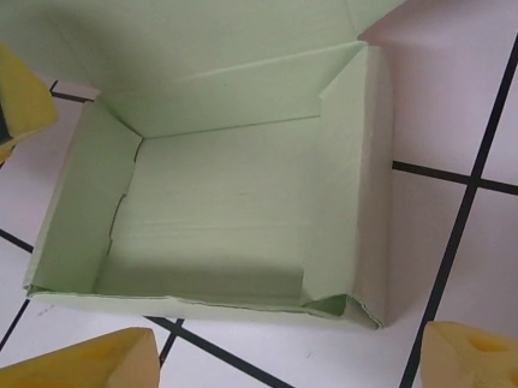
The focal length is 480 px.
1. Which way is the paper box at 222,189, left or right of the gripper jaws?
Left
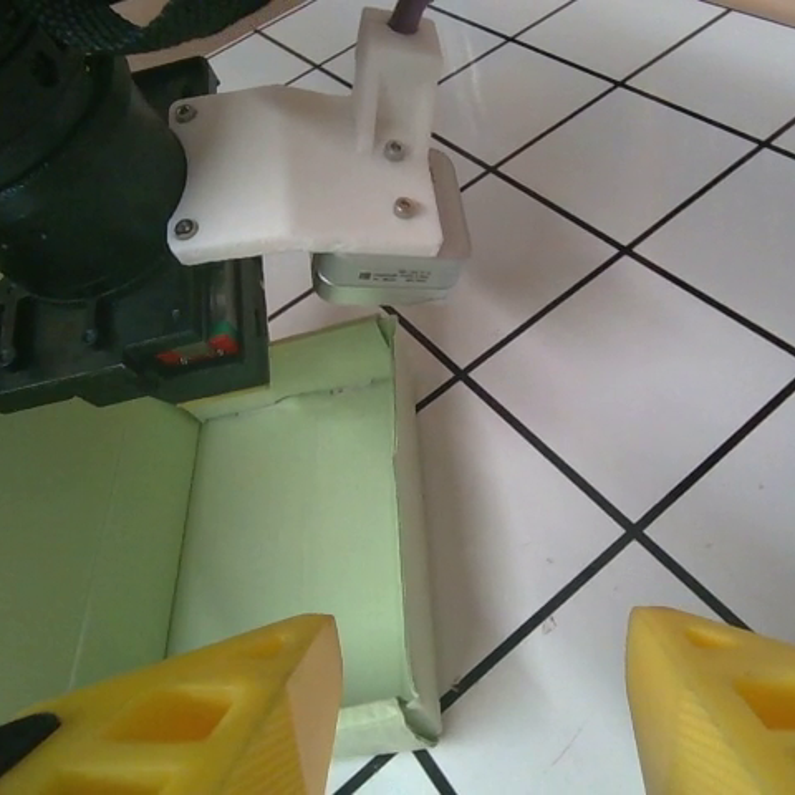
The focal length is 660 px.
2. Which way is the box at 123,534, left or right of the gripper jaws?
Left
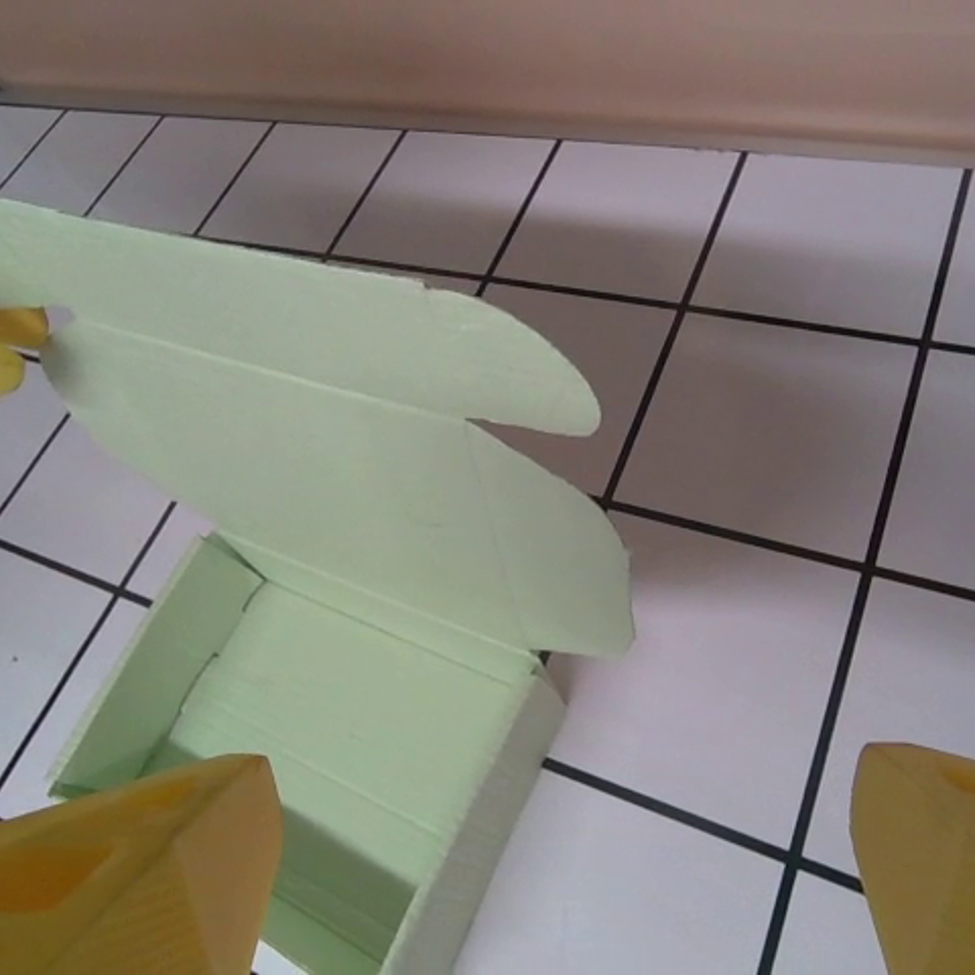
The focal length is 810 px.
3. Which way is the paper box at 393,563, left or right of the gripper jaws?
Left
